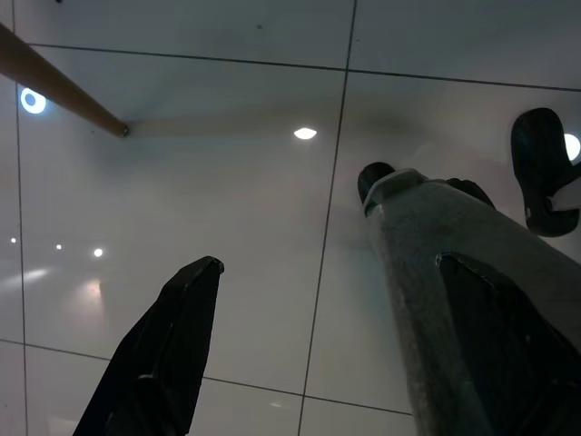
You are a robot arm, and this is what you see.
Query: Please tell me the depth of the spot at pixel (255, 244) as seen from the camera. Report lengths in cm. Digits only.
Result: 66.4
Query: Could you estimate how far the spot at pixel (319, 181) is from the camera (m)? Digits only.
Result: 0.628
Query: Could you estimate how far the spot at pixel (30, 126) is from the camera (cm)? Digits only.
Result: 65.8
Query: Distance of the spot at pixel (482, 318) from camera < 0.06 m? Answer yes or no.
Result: No.
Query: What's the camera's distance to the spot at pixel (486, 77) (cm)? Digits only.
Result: 57.9
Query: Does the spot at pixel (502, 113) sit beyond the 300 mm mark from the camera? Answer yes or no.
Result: Yes.
